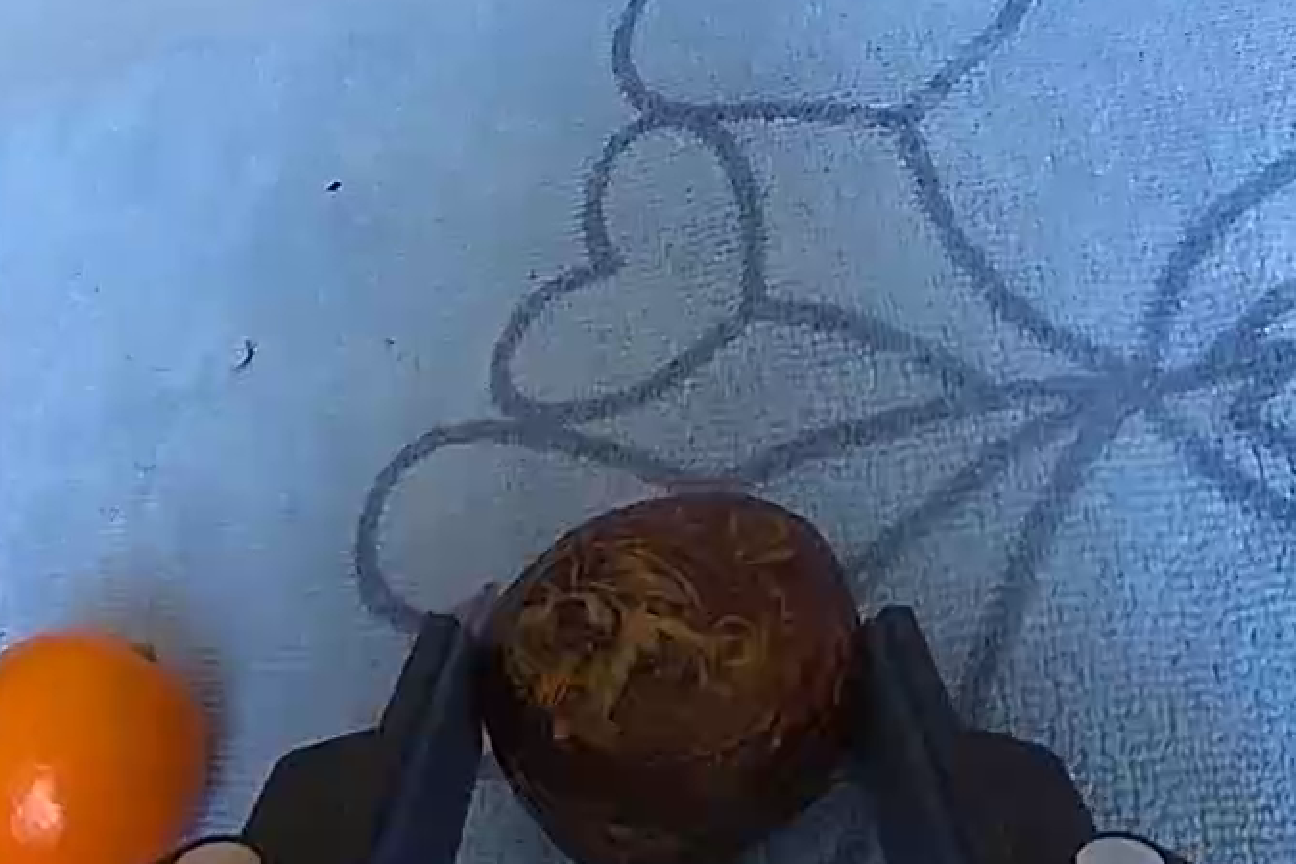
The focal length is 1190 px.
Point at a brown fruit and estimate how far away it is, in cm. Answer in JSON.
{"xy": [661, 674], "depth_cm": 10.8}
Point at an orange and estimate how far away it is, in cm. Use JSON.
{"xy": [75, 761], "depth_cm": 12.6}
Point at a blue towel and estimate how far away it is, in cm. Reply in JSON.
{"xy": [1183, 25], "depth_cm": 16.4}
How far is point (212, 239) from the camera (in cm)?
21.6
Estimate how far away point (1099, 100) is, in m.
0.162
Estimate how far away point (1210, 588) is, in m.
0.118
